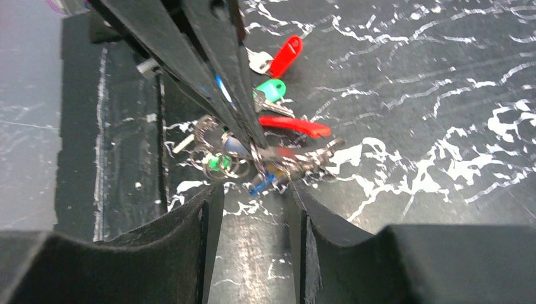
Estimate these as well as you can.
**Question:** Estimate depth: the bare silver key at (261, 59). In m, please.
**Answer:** About 0.293 m from the camera.

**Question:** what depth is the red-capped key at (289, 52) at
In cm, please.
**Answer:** Close to 26.4 cm.

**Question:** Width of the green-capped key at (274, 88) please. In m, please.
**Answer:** Probably around 0.023 m.

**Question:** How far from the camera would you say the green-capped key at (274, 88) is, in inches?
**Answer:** Approximately 10.9 in.

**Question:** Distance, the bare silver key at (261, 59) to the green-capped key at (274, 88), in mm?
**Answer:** Around 41 mm.

